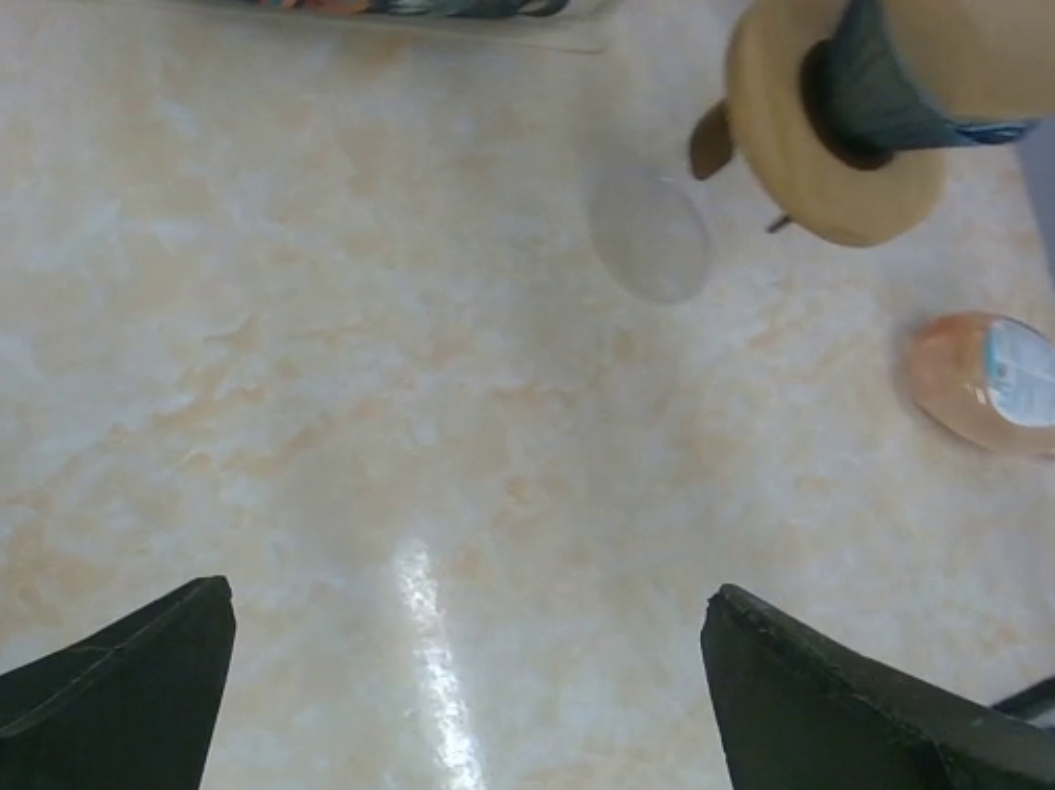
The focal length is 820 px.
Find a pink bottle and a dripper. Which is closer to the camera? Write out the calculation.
Pink bottle: pixel (1001, 388), depth ≈ 51.4 cm
Dripper: pixel (864, 92), depth ≈ 31.0 cm
Depths: 31.0 < 51.4
Answer: dripper
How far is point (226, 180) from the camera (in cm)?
38.5
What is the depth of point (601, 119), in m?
0.48
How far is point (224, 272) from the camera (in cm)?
37.9
